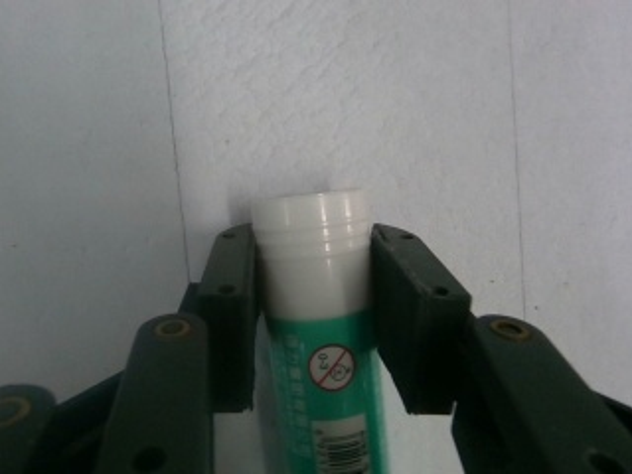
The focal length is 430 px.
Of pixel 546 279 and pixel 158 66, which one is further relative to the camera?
pixel 546 279

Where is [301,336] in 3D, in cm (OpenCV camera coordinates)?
(-0.3, 2.0, 8.7)

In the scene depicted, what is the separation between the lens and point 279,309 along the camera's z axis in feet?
0.29

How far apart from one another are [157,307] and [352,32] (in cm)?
9.1

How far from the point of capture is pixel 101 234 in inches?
4.22

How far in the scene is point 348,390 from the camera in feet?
0.29

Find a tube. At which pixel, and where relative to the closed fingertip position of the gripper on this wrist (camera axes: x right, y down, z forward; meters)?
[318, 386], offset (0.002, 0.024, -0.025)

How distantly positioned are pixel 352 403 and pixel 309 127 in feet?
0.23

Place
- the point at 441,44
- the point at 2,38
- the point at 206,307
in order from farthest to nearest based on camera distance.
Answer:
the point at 441,44 → the point at 2,38 → the point at 206,307

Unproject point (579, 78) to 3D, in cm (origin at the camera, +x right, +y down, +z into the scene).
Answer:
(7.7, -4.7, 13.4)

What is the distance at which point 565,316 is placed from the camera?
0.14 meters

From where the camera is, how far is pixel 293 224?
8.5 cm

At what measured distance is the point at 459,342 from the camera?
77mm

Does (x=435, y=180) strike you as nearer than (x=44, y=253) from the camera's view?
No

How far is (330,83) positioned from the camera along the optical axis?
11.7cm

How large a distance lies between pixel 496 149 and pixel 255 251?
82mm

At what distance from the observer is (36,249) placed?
0.10m

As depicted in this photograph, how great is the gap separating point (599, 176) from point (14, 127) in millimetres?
166
